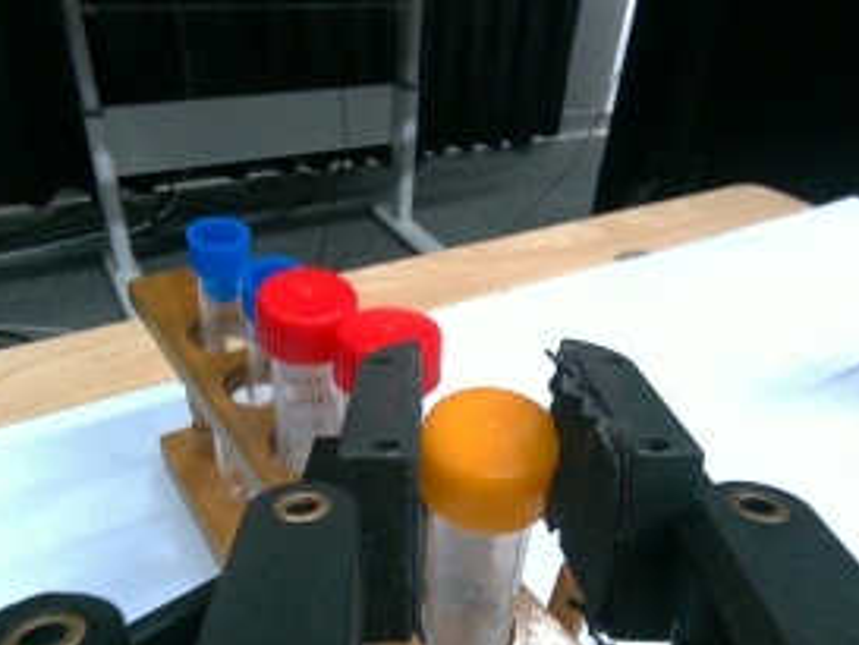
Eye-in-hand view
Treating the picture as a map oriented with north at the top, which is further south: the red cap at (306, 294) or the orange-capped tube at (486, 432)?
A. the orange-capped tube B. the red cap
A
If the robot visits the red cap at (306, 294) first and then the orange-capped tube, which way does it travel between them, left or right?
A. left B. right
B
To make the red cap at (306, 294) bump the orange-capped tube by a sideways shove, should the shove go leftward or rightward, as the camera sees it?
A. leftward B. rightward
B
